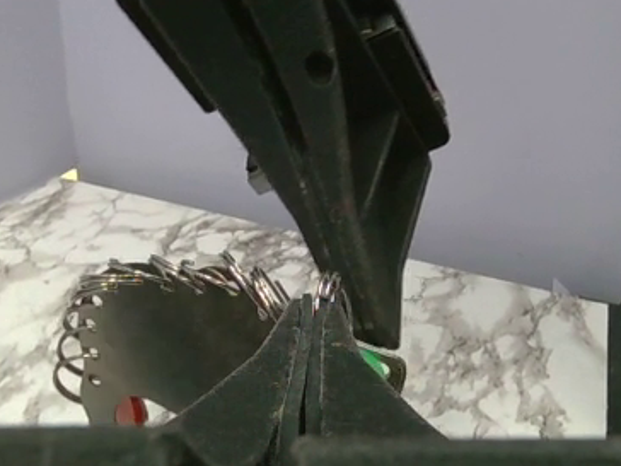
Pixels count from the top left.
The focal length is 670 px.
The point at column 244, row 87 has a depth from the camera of 19.2 centimetres.
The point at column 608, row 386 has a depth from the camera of 57.5 centimetres.
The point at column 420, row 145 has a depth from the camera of 23.1 centimetres.
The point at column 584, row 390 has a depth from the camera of 56.6 centimetres.
